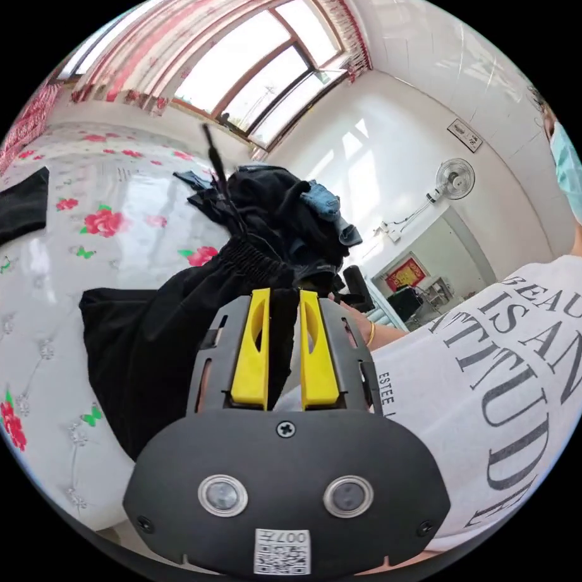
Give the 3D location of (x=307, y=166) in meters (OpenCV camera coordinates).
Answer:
(0.243, -1.830, 2.239)

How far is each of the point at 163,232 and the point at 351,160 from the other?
2.433 meters

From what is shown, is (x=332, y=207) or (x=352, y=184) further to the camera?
(x=352, y=184)

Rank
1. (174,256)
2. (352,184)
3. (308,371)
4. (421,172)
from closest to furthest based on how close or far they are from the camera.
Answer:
(308,371) → (174,256) → (421,172) → (352,184)

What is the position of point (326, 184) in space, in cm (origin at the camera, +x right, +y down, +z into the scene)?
(49.6, -148.7, 220.8)

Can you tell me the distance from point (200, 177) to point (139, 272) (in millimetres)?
1024

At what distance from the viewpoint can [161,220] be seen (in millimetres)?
535

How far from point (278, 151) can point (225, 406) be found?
10.136 ft

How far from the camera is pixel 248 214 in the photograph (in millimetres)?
750

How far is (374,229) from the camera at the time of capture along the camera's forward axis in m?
2.058

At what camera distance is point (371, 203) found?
1975 mm

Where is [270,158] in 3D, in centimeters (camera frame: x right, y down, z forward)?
(-32.3, -206.6, 231.1)

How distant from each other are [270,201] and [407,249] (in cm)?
194.7

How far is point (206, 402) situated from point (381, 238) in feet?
7.952

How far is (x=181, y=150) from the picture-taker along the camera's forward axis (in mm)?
1291

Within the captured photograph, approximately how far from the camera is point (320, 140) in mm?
2005

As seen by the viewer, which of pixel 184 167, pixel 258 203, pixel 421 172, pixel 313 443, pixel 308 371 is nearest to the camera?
pixel 313 443

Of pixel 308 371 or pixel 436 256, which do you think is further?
pixel 436 256

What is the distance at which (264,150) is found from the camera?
75.91 inches

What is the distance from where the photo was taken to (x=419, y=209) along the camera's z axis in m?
1.650

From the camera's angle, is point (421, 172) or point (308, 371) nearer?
point (308, 371)

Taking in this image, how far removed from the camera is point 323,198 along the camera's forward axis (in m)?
0.841

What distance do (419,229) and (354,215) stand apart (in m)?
0.850
